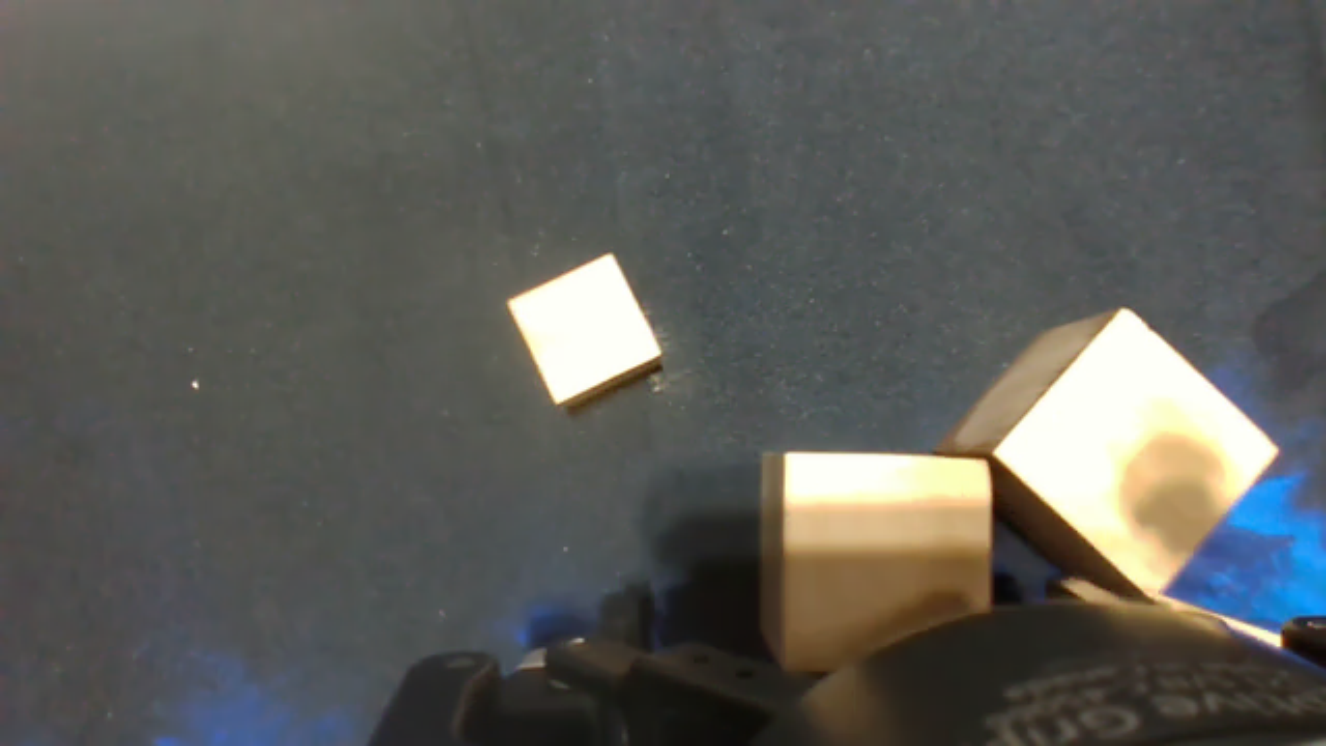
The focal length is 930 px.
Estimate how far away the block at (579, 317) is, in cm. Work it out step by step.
Real span ≈ 3.2 cm
Opposite edges: (559, 276), (612, 386)
Span in the image = √((612 − 559)² + (386 − 276)²) = 122 px
Distance = focal length × real span ÷ span in the image = 930 × 3.2 ÷ 122 = 24.4 cm
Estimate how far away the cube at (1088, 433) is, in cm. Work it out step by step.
Real span ≈ 6.5 cm
Opposite edges: (1014, 364), (1202, 539)
Span in the image = √((1202 − 1014)² + (539 − 364)²) = 257 px
Distance = focal length × real span ÷ span in the image = 930 × 6.5 ÷ 257 = 23.5 cm
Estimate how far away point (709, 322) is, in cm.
27.1
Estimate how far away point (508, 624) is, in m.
0.263
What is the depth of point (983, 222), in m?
0.276
